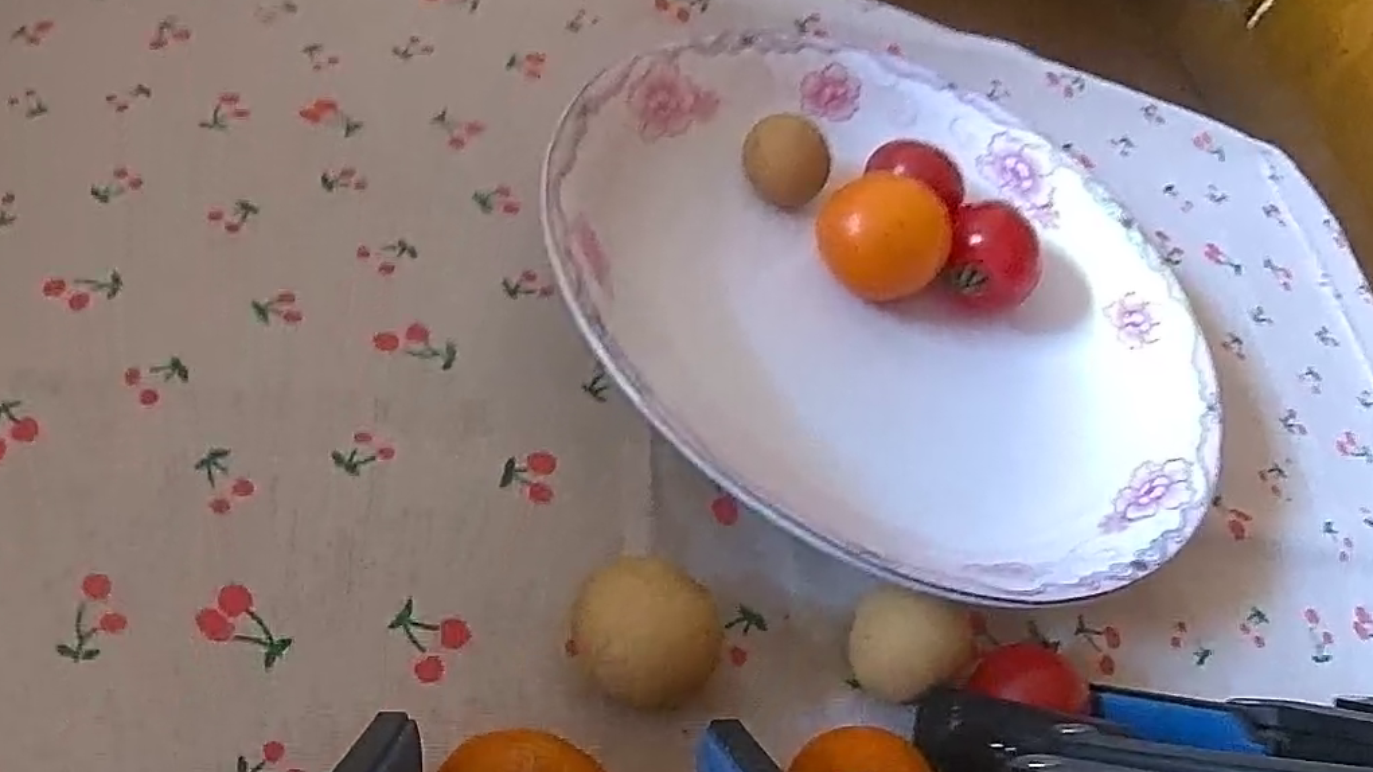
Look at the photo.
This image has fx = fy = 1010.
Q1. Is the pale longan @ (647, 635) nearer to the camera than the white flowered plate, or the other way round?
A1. the pale longan

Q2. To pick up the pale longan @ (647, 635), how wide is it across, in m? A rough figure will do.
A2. roughly 0.03 meters

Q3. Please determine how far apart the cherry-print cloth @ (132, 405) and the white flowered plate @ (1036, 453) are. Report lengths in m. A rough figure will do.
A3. roughly 0.22 meters

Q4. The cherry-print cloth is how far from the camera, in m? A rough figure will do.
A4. roughly 0.20 meters

